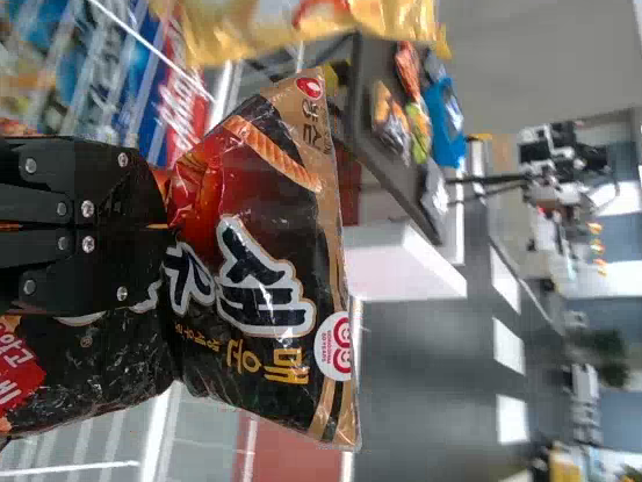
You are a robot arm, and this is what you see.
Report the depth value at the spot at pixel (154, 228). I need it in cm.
Approx. 16.2 cm.

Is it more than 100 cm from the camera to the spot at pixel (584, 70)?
Yep.

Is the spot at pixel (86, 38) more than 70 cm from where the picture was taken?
Nope.

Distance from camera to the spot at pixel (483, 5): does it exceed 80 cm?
Yep.

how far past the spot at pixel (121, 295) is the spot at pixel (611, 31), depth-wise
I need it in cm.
Approx. 149.8 cm.

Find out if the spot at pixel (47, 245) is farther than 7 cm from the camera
Yep.

